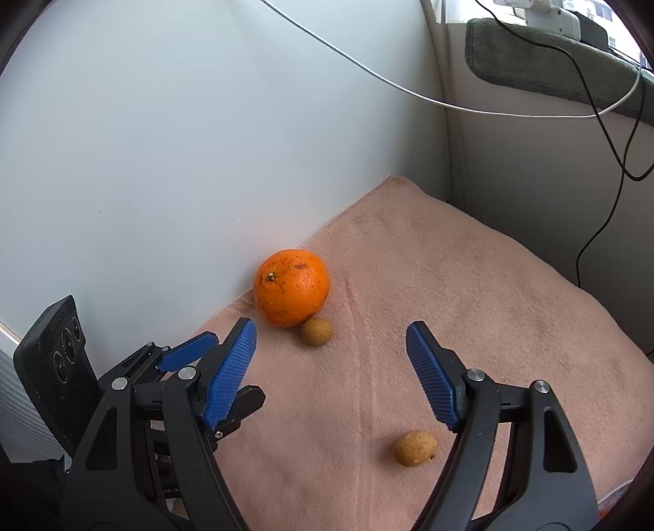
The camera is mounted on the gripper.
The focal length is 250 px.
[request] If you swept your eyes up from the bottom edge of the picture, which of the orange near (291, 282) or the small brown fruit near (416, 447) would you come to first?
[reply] The small brown fruit.
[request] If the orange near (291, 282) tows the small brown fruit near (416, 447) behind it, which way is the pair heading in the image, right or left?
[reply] Left.
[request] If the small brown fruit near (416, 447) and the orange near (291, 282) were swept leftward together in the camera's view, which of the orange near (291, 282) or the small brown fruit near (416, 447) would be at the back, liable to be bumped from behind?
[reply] The small brown fruit.
